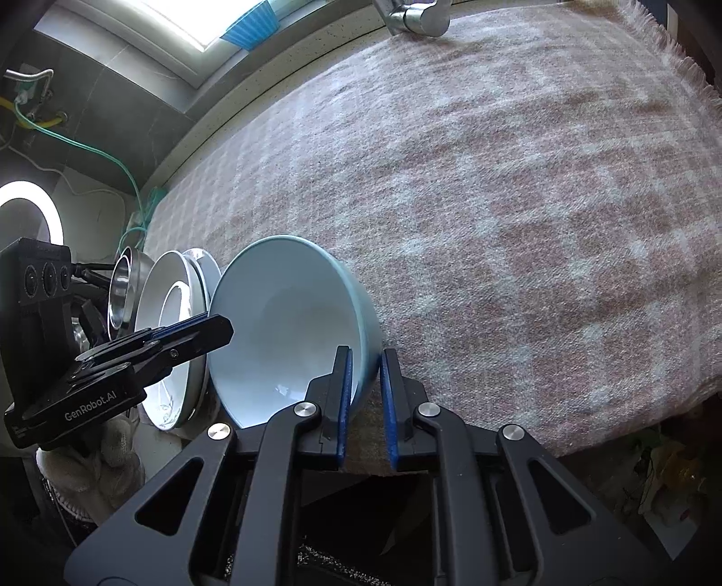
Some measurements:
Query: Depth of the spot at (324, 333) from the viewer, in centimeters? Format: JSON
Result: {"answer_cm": 15.7}
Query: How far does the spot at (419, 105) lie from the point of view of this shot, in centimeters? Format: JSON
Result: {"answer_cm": 19.5}
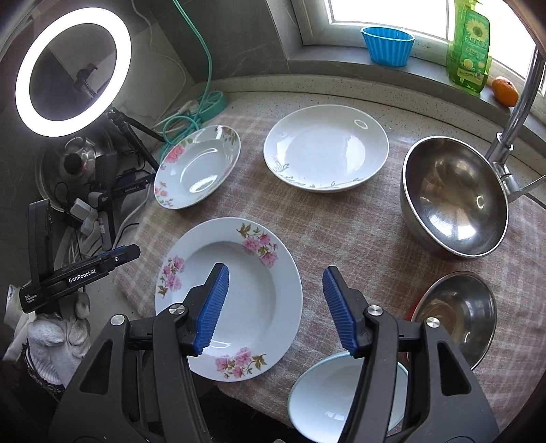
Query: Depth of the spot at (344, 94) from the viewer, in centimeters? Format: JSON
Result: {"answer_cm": 38.9}
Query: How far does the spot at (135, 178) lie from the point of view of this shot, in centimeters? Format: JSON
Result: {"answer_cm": 49.1}
